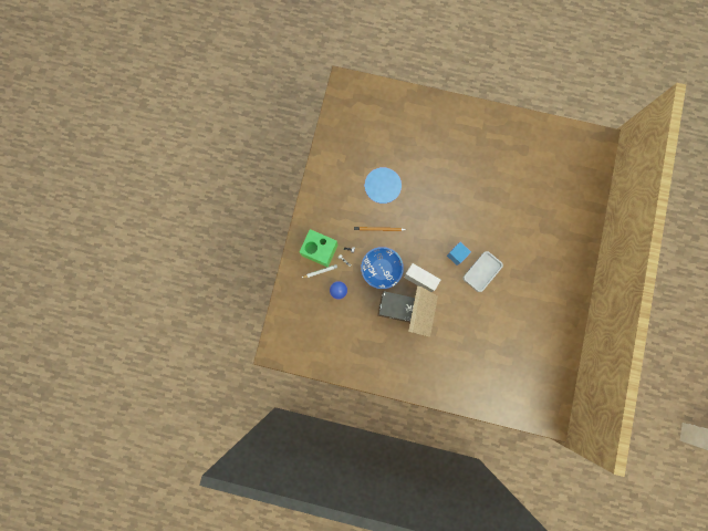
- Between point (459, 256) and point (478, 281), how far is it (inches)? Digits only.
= 3.4
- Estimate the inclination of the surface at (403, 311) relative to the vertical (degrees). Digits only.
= 90
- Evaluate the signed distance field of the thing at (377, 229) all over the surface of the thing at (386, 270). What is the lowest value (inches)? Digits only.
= 2.0
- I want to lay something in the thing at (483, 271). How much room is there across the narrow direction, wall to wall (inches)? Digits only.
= 2.0
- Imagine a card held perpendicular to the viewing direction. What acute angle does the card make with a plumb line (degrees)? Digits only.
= 82
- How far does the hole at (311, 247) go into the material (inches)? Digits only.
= 1.4
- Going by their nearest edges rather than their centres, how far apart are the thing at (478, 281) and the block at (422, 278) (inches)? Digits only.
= 2.6
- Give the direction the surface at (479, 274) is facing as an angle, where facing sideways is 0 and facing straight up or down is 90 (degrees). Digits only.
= 90
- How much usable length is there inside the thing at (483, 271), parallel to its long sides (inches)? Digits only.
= 3.4
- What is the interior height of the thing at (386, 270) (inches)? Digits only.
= 1.1
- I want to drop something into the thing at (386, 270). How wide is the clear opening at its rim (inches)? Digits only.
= 3.7
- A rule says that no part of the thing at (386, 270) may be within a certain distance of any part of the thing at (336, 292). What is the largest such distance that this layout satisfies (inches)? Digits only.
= 1.8
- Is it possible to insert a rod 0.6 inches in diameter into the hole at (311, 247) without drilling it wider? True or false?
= True.
